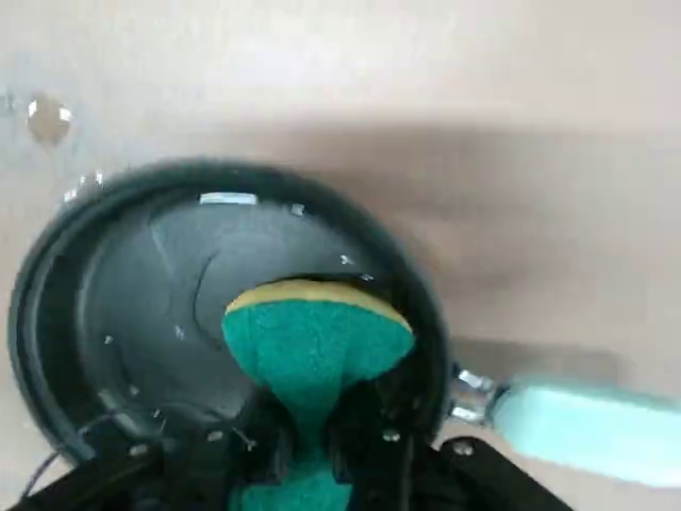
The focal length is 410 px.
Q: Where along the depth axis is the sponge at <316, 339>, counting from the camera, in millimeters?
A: 125 mm
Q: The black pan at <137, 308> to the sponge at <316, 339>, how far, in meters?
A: 0.091 m
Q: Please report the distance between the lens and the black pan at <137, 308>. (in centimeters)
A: 17.2 cm
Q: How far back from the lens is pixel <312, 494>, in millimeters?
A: 123 mm
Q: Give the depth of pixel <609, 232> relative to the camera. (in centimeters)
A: 15.6 cm
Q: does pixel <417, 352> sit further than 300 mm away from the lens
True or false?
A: False
